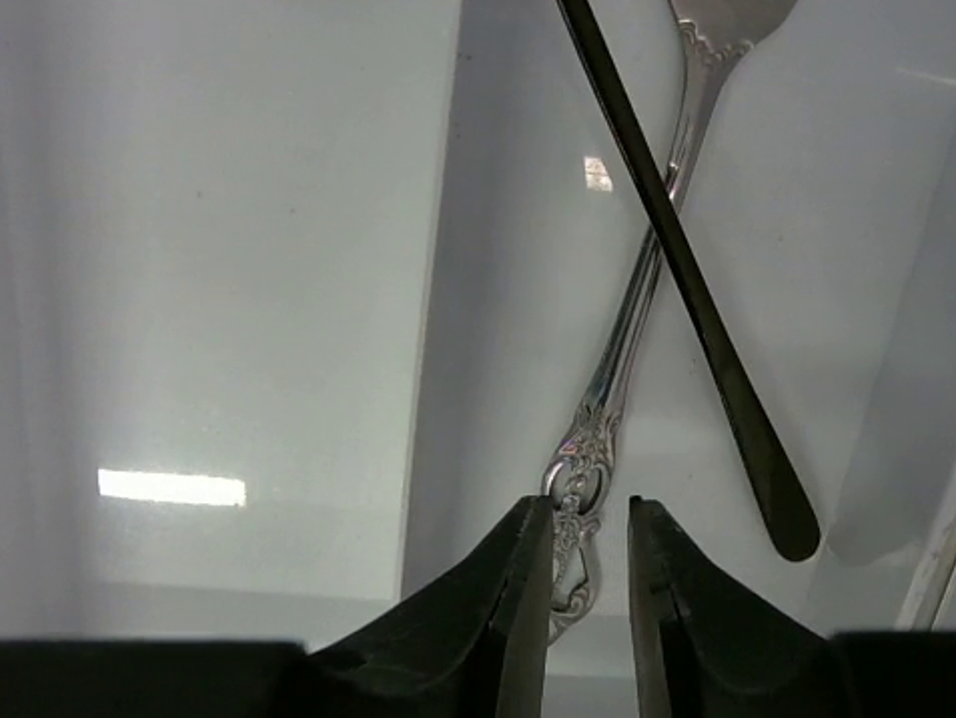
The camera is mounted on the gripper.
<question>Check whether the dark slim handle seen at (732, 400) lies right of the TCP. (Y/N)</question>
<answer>Y</answer>
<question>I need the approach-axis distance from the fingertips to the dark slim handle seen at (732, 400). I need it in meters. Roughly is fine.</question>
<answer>About 0.03 meters</answer>
